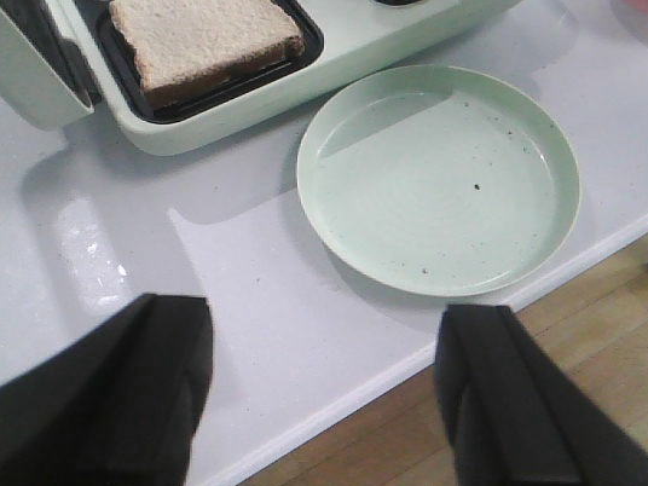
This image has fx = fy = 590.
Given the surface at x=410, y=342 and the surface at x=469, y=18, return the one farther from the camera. The surface at x=469, y=18.
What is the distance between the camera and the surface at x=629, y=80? 44.6 cm.
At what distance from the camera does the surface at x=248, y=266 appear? 38.2 cm.
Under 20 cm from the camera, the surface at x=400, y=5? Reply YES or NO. NO.
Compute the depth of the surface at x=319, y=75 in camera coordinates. 39.4 cm.
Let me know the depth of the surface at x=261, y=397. 34.5 cm.
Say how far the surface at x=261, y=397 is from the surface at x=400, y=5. 27.7 cm.
